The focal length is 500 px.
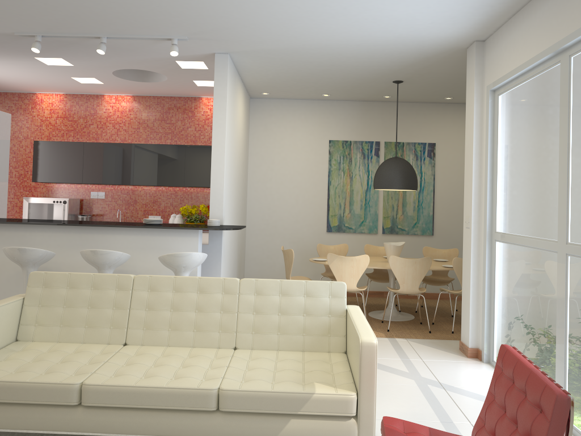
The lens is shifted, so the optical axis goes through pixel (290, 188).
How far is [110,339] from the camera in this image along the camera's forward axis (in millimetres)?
3573

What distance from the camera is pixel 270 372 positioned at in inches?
122

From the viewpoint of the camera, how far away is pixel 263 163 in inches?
325

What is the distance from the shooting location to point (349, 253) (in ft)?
26.8

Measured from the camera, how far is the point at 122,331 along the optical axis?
359 centimetres

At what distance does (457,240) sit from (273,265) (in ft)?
9.88

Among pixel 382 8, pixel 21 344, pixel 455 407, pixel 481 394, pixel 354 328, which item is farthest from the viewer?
pixel 382 8

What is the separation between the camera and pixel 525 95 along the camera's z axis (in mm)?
4273

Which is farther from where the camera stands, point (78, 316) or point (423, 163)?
point (423, 163)

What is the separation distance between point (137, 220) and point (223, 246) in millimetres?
3003

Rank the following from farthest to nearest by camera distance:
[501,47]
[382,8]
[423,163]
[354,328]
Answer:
[423,163] > [501,47] > [382,8] > [354,328]

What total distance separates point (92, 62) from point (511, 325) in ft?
18.4

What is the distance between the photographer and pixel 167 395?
2816mm

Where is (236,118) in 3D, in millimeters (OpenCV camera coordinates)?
(-714, -921, 6617)

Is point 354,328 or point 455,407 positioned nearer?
point 354,328

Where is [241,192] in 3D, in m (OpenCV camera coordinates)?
(-0.72, 0.07, 7.49)

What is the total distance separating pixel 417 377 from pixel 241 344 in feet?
5.81

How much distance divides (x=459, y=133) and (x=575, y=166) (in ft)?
16.0

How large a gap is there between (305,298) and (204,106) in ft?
17.5

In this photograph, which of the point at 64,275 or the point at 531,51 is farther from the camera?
the point at 531,51

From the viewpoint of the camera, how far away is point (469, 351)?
16.4 ft

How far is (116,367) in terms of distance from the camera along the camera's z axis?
3.12m

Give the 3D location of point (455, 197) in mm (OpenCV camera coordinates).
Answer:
(2679, 155, 8164)
